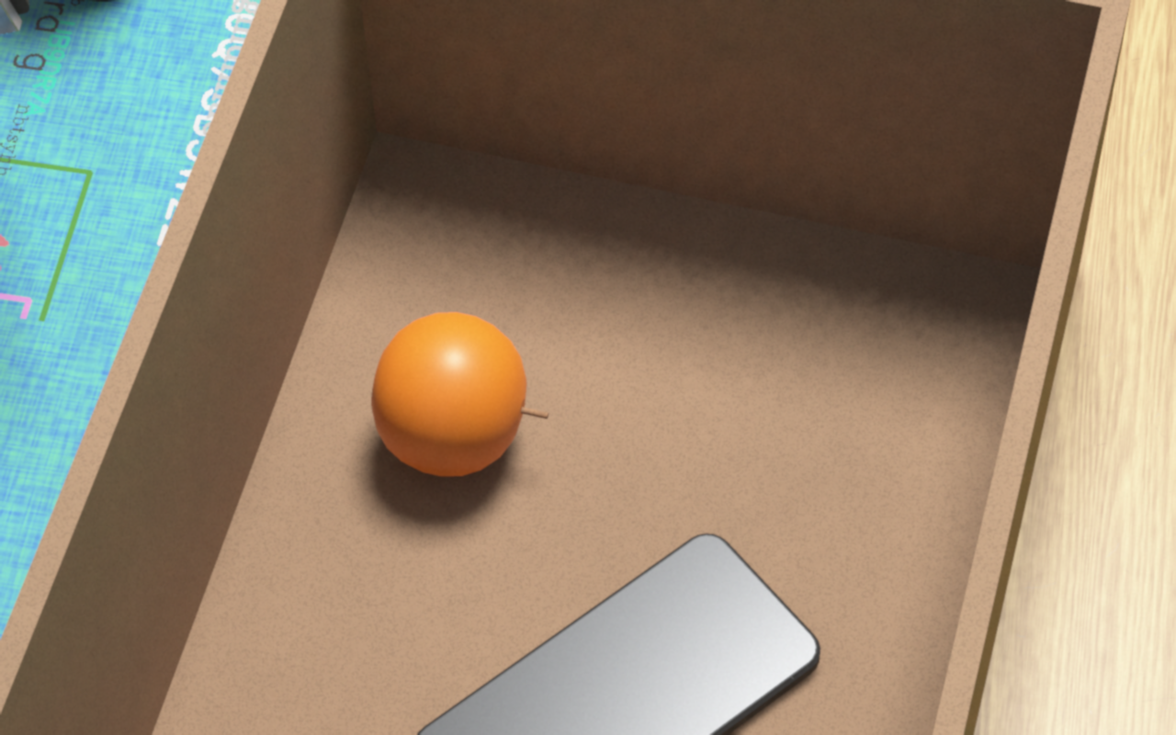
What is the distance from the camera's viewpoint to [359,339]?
4.218 feet

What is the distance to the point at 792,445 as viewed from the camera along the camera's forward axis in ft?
4.12

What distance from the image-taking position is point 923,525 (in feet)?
4.05

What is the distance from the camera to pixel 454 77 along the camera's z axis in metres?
1.29

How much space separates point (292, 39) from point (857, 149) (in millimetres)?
229

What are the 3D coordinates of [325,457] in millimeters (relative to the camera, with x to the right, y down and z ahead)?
(-101, 35, 1257)

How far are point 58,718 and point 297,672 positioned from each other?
0.485 ft

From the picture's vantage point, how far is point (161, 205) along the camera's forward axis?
4.350 feet

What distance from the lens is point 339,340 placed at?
1285mm

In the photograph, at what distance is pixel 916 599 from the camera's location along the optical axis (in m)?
1.22

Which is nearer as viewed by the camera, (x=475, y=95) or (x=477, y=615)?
(x=477, y=615)

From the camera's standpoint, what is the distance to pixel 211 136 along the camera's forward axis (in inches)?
44.59

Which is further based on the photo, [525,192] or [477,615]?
[525,192]

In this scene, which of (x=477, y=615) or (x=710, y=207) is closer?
(x=477, y=615)

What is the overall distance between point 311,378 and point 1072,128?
309mm

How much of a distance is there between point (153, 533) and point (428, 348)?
13.2 cm

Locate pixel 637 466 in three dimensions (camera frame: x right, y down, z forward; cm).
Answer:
(1.9, 3.8, 125.2)

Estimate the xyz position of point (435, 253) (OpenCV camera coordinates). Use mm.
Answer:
(-61, -46, 1307)

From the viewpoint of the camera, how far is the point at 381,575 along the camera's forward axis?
48.37 inches

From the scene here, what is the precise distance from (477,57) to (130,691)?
0.957 ft

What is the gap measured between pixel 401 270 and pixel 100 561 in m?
0.26
